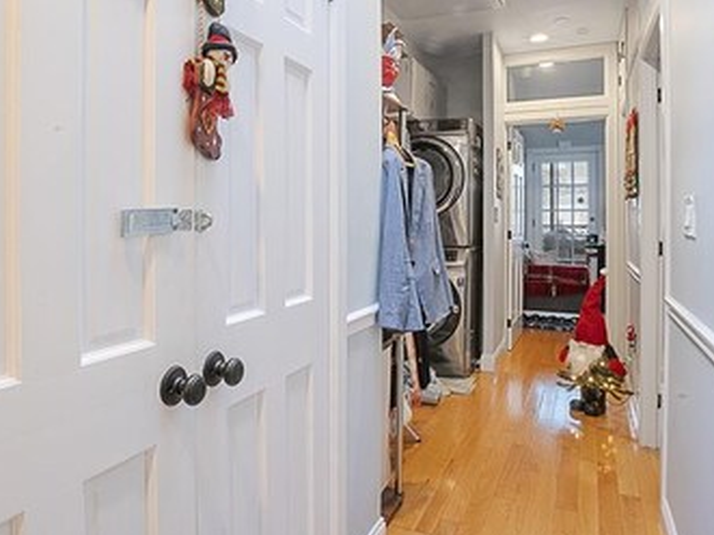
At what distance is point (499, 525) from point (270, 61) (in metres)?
2.00

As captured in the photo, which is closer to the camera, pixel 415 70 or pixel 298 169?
pixel 298 169

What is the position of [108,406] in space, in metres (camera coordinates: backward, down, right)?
(-0.89, 0.22, -0.40)

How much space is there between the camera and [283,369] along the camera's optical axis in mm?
1405

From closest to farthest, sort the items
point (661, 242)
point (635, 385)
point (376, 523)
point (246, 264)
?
point (246, 264) < point (376, 523) < point (661, 242) < point (635, 385)

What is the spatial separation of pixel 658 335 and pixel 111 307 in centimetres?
279

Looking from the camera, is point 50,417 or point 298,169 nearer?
point 50,417

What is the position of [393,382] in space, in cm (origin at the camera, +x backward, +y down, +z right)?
(-251, 49, 15)

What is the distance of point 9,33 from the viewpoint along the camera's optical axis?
2.24 feet

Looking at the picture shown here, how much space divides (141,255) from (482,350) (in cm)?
388

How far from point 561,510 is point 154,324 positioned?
211cm

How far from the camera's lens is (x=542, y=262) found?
23.8 ft

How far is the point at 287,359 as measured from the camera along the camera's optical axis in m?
1.42

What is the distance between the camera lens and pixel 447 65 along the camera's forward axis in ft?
16.8

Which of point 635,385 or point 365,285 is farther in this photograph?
point 635,385

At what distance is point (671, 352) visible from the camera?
2221 millimetres

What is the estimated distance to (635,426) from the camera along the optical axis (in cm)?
328

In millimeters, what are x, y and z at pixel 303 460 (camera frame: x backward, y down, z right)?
(-1543, 508, -151)

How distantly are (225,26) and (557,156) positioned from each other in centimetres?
797

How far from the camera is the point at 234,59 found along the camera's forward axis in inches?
41.2

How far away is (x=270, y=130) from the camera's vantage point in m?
1.29

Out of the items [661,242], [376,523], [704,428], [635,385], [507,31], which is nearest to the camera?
[704,428]

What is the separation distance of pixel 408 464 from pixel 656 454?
4.20 feet
